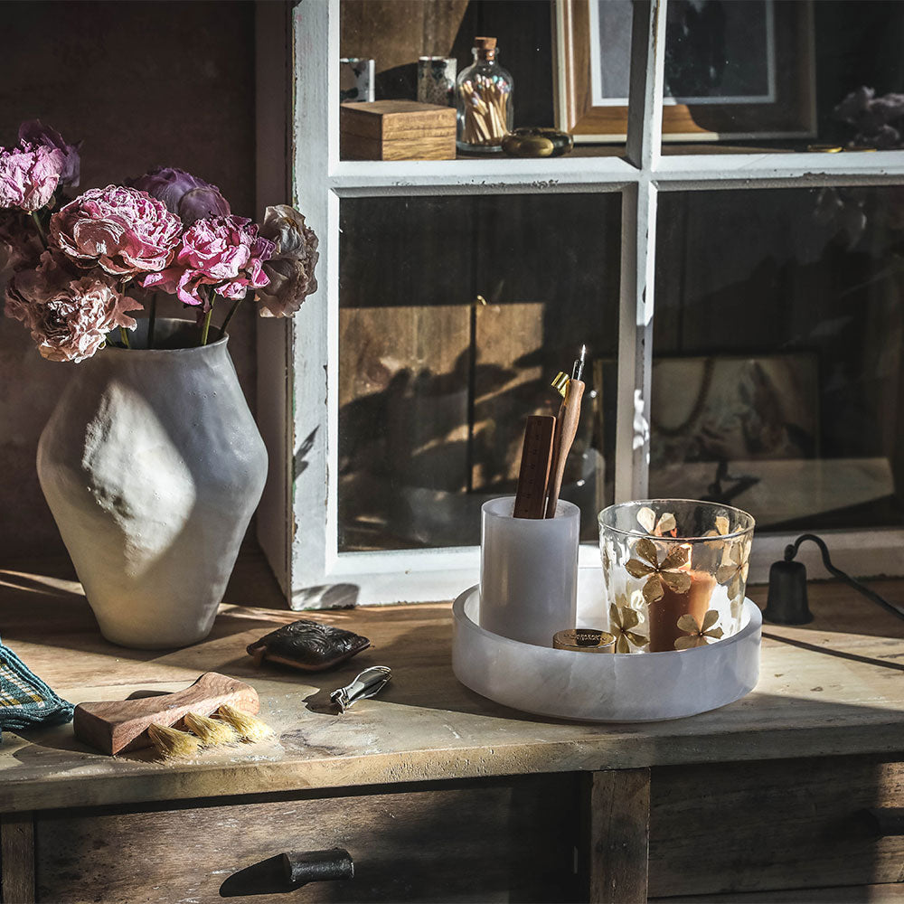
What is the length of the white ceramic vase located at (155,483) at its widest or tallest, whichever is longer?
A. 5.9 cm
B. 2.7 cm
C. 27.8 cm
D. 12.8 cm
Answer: C. 27.8 cm
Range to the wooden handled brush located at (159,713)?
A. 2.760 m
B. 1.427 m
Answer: B. 1.427 m
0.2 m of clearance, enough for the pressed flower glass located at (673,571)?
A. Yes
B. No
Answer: A. Yes
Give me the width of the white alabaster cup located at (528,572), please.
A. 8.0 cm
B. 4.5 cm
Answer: A. 8.0 cm
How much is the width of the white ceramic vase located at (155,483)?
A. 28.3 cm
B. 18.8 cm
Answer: B. 18.8 cm
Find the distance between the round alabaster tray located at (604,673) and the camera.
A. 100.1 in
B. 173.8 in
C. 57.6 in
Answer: C. 57.6 in
